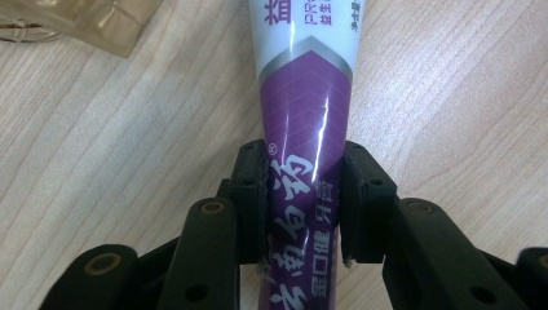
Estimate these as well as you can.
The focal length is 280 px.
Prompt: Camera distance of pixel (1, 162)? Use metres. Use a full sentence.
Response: From the lens, pixel (1, 162) is about 0.110 metres away.

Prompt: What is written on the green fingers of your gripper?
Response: Your question has the colour wrong: my gripper's fingers are black, and I see no writing on them.

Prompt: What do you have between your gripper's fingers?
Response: a purple and white tube

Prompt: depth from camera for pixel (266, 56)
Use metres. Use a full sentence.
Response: In camera coordinates, pixel (266, 56) has a depth of 0.077 metres.

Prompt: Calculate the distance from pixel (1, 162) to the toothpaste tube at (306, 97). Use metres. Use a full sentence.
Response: The toothpaste tube at (306, 97) lies at a distance from pixel (1, 162) of about 0.122 metres.

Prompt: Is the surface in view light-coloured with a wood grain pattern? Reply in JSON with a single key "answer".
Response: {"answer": "yes"}

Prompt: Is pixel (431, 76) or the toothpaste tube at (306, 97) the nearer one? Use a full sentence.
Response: From the camera's viewpoint, the closer of pixel (431, 76) and the toothpaste tube at (306, 97) is the toothpaste tube at (306, 97).

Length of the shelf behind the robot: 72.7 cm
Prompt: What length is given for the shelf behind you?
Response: 72.7 cm

